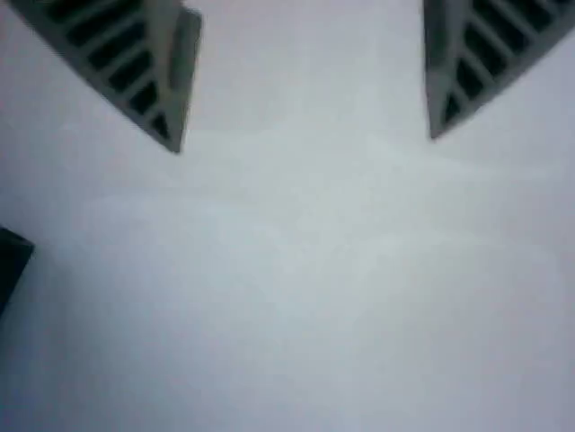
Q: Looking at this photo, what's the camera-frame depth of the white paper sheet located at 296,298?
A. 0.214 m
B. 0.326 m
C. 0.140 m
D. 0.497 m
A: A
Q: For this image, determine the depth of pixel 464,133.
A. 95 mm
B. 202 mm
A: B
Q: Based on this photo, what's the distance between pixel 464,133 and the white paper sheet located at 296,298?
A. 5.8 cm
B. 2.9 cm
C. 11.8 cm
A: C
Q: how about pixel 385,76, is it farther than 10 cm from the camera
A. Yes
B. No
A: A
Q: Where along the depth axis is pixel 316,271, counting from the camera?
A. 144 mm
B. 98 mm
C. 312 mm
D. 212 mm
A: D
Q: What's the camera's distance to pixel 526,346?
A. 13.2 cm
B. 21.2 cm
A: B
